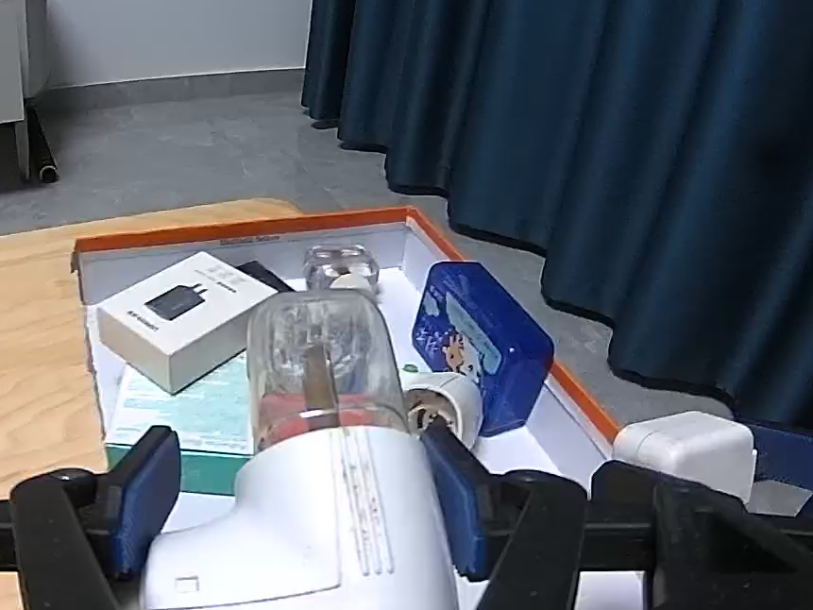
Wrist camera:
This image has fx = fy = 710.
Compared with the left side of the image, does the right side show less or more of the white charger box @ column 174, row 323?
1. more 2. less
2.
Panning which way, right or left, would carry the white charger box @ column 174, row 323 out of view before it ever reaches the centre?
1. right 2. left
1.
